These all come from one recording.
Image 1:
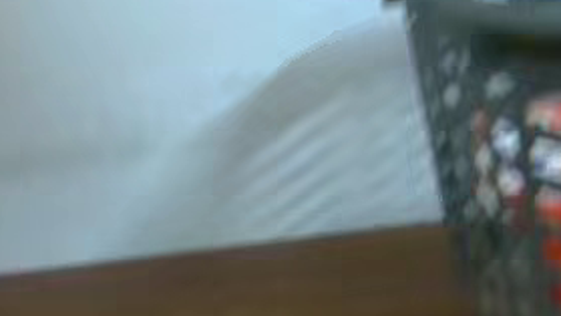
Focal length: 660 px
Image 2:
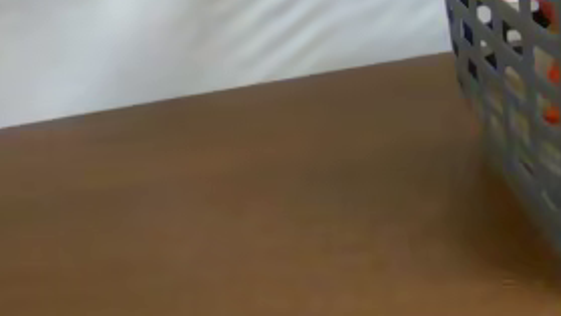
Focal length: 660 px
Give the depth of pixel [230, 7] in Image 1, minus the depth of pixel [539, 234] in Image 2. 7.9 in.
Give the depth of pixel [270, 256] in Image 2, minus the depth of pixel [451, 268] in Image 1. -7.5 in.
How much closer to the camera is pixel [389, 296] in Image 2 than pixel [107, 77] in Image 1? 9.8 in.
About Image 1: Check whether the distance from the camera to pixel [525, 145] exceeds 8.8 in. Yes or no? Yes.
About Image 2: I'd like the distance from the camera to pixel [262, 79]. 24.8 in.
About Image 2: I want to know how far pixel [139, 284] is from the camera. 15.6 in.
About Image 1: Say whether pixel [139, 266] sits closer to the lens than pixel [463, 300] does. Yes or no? No.
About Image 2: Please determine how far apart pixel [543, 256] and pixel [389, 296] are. 3.3 in.
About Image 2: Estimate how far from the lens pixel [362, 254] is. 15.6 in.
